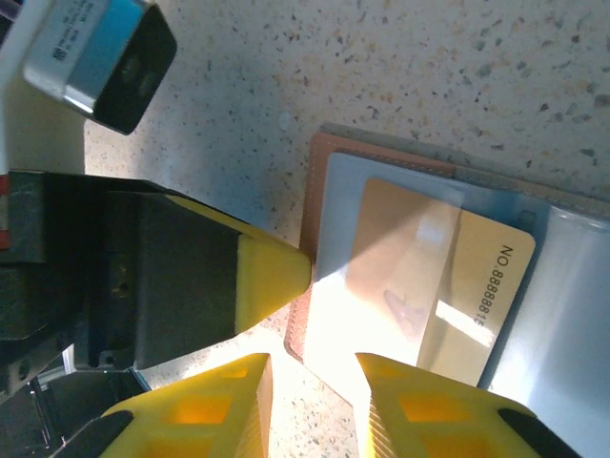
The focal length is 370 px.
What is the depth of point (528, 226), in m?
0.099
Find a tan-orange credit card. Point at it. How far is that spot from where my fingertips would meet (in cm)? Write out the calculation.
Where the fingertips would meet: pixel (311, 371), depth ≈ 9.3 cm
Tan-orange credit card: pixel (477, 286), depth ≈ 10.5 cm
Forward = object depth - fingertip depth = 10.5 - 9.3 = 1.2 cm
Right of the fingertips ≈ 4.7 cm
Down from the fingertips ≈ -1.9 cm
Total distance = sqrt(forward^2 + right^2 + down^2) = sqrt(1.2^2 + 4.7^2 + (-1.9)^2) = 5.2 cm
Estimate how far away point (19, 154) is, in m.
0.111
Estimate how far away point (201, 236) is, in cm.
12.2
